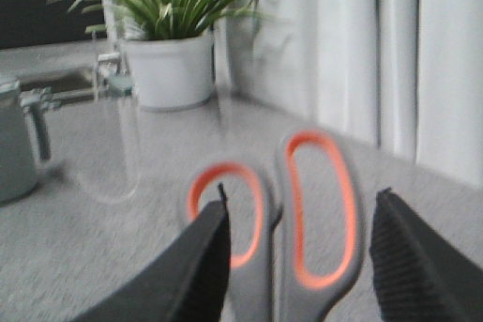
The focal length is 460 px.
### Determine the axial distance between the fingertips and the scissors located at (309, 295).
10 mm along the approach axis.

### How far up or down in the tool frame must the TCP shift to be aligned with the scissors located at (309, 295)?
Go 30 mm down.

